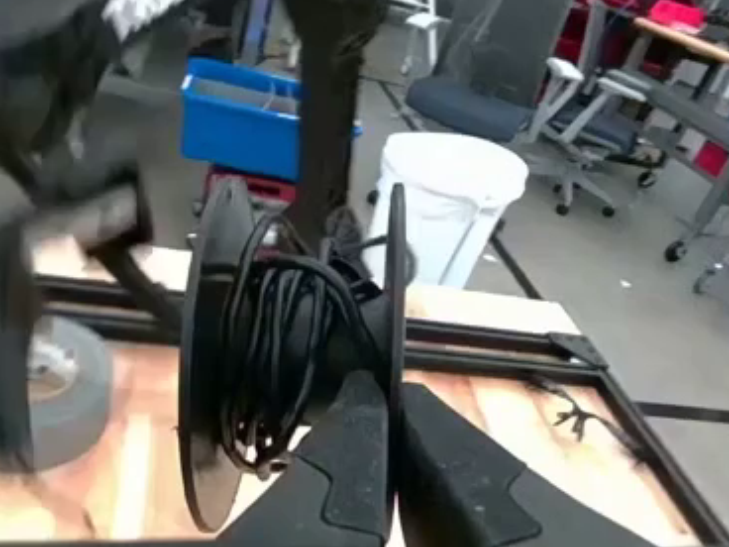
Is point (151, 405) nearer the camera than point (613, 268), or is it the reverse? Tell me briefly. Point (151, 405), I think.
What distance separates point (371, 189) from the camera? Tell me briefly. Depth: 296.3 cm.
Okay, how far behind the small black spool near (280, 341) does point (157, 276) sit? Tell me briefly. Looks like 60.3 cm.
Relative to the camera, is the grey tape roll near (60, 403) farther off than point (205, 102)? Nope
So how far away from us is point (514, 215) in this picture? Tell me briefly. About 342.1 cm.
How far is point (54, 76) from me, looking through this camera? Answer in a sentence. The camera is 29.5 cm from point (54, 76).
